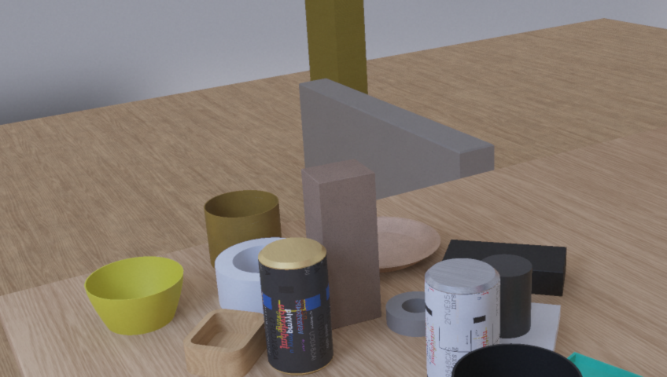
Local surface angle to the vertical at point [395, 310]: 90 deg
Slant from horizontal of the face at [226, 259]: 0 deg
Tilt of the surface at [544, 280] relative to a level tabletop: 90 deg
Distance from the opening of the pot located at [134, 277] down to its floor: 0.048 metres
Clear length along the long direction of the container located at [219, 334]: 0.066 metres
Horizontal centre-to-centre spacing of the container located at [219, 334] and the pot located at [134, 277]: 0.142 metres
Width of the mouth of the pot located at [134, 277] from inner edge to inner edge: 0.105 metres
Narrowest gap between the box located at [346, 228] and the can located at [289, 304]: 0.028 metres
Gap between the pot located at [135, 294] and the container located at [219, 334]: 0.051 metres
